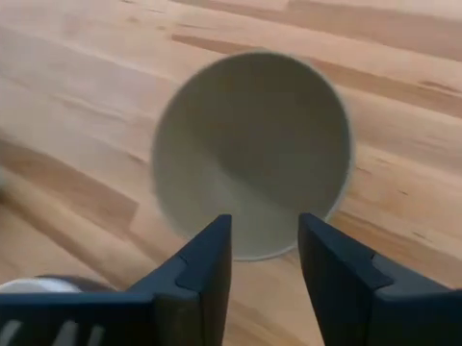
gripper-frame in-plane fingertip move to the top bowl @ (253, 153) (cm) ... right 0.3, down 2.9
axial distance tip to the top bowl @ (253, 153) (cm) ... 18.5
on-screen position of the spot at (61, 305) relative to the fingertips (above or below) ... below
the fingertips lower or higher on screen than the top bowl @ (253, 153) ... lower
